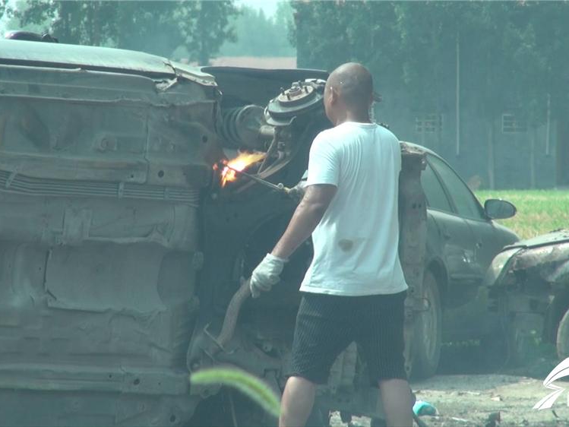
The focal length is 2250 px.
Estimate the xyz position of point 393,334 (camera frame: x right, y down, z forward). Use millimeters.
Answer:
(489, 545, 10127)

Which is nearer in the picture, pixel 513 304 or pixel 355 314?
pixel 355 314

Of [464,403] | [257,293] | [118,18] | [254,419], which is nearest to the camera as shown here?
[257,293]

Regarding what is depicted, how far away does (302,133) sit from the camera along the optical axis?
1137cm

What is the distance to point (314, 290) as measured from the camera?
32.8ft

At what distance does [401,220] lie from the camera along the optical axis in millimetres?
11846

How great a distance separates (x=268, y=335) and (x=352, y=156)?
1763mm

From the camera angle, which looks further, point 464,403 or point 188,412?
point 464,403

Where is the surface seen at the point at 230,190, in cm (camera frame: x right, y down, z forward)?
(-27, -12, 1125)

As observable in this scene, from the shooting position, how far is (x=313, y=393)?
1007cm

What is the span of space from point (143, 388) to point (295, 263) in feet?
4.99

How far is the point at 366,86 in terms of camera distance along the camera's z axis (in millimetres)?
10228

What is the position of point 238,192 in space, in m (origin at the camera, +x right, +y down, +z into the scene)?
(-0.23, -0.10, 11.30)

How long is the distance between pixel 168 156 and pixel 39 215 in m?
0.76

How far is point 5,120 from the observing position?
10089 mm

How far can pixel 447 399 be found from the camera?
15.7 metres

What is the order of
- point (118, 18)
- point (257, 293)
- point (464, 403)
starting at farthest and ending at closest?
point (118, 18) → point (464, 403) → point (257, 293)

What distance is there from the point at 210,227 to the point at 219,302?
0.39m

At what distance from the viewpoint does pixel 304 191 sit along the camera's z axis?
10977mm

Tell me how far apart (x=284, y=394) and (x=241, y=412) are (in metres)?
1.67

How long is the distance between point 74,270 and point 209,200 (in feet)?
3.27

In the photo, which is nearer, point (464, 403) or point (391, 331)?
point (391, 331)

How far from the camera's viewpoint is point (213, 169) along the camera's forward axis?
11.0m
